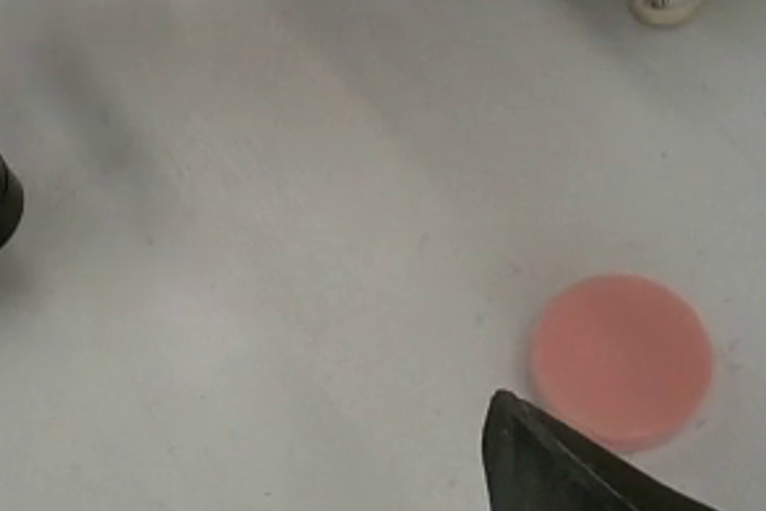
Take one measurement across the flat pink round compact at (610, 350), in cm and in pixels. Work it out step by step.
Physical span ≈ 5.5 cm
Edges: (543, 307), (699, 408)
Apparent span = √((699 - 543)² + (408 - 307)²) = 186 px
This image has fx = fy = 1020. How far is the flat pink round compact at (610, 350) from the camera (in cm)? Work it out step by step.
Depth = focal length × physical span / apparent span = 1020 × 5.5 / 186 = 30.2 cm
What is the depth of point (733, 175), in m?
0.35
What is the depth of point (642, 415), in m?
0.31
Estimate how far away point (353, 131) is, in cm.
38.4
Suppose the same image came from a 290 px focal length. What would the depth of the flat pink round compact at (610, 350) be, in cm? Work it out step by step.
Depth = focal length × physical span / apparent span = 290 × 5.5 / 186 = 8.6 cm
